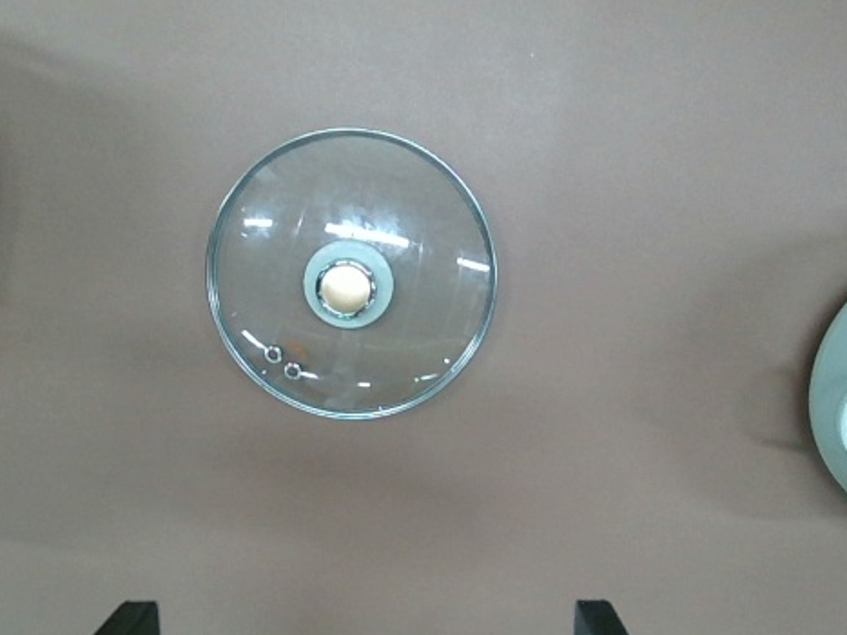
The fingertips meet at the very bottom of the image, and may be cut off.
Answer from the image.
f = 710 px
1. How far left or right should I steer the arm to line up with the lid near (354, 265)? Reply in plain English.
Looks like 36 mm to the left.
2. What is the remaining forward travel for the fingers to reach the lid near (354, 265)? Reply in plain English.
Roughly 383 mm ahead of the tips.
3. The lid near (354, 265) relative to the end effector axis, up/down, as seen from the wrist camera? Reply in plain English.
Roughly 94 mm up.
